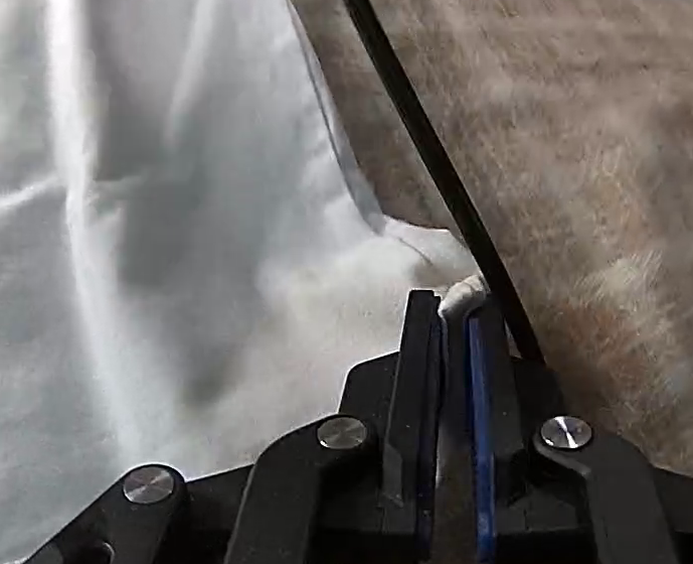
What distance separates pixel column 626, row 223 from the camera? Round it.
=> I'd say 0.20 metres.
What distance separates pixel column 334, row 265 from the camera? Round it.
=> I'd say 0.17 metres.
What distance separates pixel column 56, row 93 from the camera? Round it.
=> I'd say 0.17 metres.
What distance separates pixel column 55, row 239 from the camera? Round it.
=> I'd say 0.15 metres.
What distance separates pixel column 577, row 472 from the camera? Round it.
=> I'd say 0.07 metres.
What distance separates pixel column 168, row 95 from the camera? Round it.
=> I'd say 0.18 metres.
